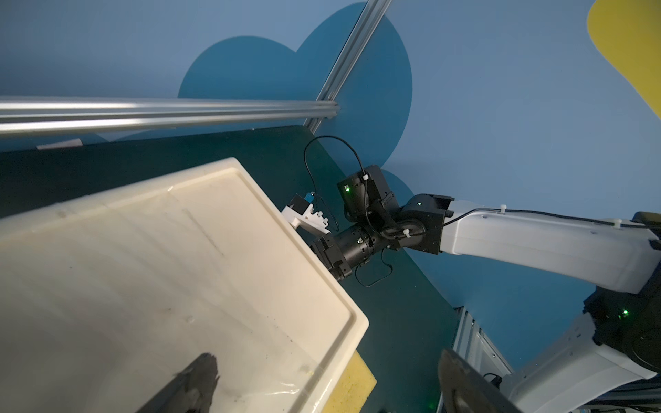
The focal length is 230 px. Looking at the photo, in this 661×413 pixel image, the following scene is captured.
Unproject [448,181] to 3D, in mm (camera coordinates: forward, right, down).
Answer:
(582, 308, -100)

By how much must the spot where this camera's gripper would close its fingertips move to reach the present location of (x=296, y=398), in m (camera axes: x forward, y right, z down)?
(0.044, -0.018, 0.048)

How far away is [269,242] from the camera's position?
0.181 metres

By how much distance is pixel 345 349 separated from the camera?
171 mm

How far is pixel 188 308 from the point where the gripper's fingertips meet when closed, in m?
0.087

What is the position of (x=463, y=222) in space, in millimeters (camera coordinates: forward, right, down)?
(288, 172, -1)

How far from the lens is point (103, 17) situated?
281 millimetres

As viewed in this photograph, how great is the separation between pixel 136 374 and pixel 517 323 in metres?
0.795

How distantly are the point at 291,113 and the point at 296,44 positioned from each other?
0.136 meters

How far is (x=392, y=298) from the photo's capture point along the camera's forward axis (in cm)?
54.4

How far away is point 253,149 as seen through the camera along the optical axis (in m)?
0.531

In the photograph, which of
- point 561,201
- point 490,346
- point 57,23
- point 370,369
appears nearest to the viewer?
point 57,23

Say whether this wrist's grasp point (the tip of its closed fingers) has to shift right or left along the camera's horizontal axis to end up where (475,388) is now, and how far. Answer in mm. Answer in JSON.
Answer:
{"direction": "right", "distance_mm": 45}

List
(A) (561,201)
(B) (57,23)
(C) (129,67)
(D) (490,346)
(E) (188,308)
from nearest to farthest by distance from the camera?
(E) (188,308) → (B) (57,23) → (C) (129,67) → (A) (561,201) → (D) (490,346)

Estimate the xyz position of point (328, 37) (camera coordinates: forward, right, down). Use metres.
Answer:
(0.530, 0.005, -0.400)

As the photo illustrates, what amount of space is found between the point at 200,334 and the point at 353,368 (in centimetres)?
32.4

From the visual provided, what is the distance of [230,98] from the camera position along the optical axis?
18.93 inches

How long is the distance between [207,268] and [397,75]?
612mm

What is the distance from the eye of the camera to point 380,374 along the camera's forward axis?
429 millimetres

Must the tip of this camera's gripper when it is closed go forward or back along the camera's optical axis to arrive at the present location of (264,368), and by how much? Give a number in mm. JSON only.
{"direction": "forward", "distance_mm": 42}

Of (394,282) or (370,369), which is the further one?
(394,282)

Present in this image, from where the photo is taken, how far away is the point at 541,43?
428 millimetres

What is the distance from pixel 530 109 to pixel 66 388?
2.270 feet

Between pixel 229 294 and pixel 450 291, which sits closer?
pixel 229 294

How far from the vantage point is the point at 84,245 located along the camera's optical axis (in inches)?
4.78

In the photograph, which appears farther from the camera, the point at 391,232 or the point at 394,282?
the point at 394,282

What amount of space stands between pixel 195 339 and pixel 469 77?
0.637m
